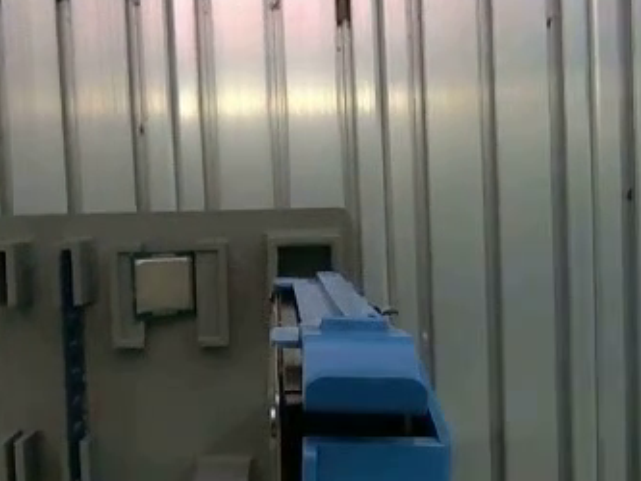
Distance from the spot at (58, 480) to the spot at (351, 139)? Give it in centimetres.
Answer:
around 25.8 cm
Judge whether the spot at (243, 64) lies more than 28 cm away from the camera. Answer yes or no.
Answer:
yes
Camera distance of the spot at (126, 385)? Give it in centimetres.
Answer:
around 43.4 cm
Need depth of the spot at (58, 480) from the camera. Give it in centimetres.
Answer:
around 42.9 cm
Depth reading at the spot at (622, 131)? Give it in centimetres.
Answer:
around 45.1 cm
